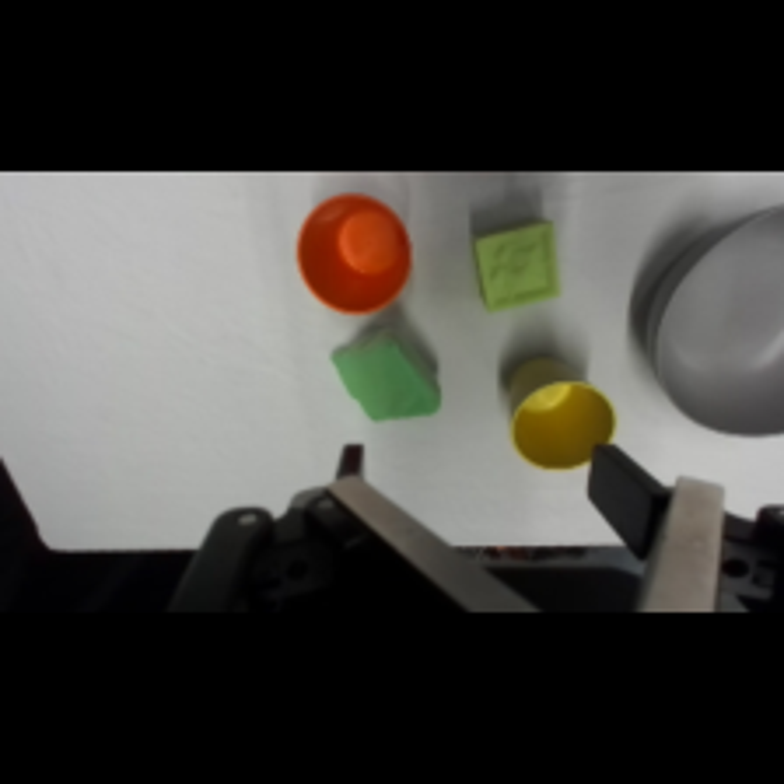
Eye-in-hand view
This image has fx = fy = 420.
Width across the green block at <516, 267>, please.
Roughly 5.3 cm.
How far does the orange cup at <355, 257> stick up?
Its top is 7.1 cm up.
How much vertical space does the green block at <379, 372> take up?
Its top is 5.9 cm up.
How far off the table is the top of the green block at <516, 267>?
It reaches 5.0 cm.
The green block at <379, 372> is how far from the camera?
It's roughly 36.6 cm from the lens.
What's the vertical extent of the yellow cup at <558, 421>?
I'd say 8.1 cm.
